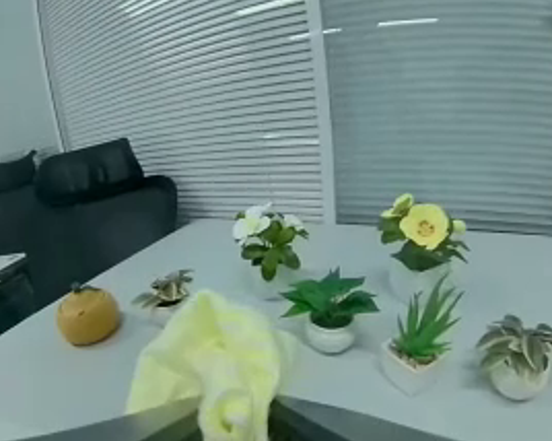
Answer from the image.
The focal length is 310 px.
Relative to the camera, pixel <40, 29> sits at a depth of 967 mm.
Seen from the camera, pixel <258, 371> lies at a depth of 99 mm.
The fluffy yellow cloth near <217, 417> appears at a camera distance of 86 mm.
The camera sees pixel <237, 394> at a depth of 91 mm.
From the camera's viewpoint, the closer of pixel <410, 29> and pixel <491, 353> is pixel <491, 353>.
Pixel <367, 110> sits 705 mm from the camera.
